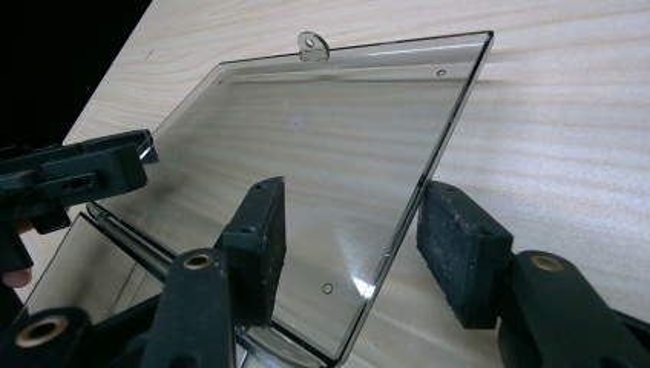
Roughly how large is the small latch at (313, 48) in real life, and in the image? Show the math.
Actual size ≈ 1.8 cm
Endpoints: (313, 32), (313, 60)
Size in pixels = 60 − 32 = 28 px
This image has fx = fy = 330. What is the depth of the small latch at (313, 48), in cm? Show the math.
Depth = focal length × actual size ÷ size in pixels = 330 × 1.8 ÷ 28 = 21.2 cm
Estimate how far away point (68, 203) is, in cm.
16.3
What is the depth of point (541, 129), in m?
0.12
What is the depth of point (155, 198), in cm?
23.8
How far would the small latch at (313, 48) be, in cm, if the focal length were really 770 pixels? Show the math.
Depth = focal length × actual size ÷ size in pixels = 770 × 1.8 ÷ 28 = 49.5 cm
